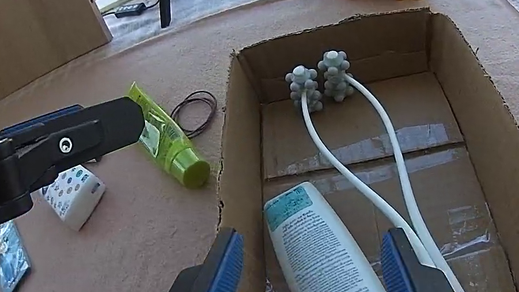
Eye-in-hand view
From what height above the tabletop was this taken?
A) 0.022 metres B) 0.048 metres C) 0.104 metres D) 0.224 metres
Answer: D
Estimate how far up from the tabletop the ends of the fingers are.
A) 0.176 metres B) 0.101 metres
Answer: B
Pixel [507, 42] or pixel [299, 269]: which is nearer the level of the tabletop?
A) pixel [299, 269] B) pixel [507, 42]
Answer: B
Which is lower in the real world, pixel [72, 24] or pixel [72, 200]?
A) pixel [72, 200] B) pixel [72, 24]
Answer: A
